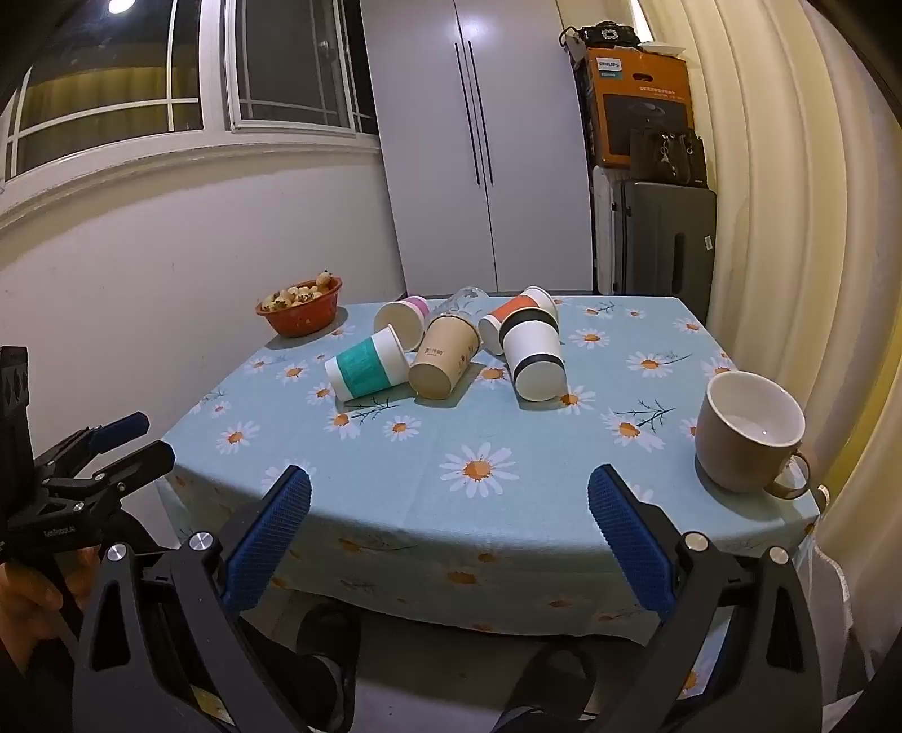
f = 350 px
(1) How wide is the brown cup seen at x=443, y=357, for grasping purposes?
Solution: 5.6 centimeters
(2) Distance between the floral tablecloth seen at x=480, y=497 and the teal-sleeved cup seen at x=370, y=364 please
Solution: 19.5 centimeters
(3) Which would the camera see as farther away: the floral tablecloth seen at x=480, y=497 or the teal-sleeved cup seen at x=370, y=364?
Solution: the teal-sleeved cup
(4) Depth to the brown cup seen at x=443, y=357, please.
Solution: 36.7 centimeters
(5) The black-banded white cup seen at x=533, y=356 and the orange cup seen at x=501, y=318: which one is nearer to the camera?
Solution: the black-banded white cup
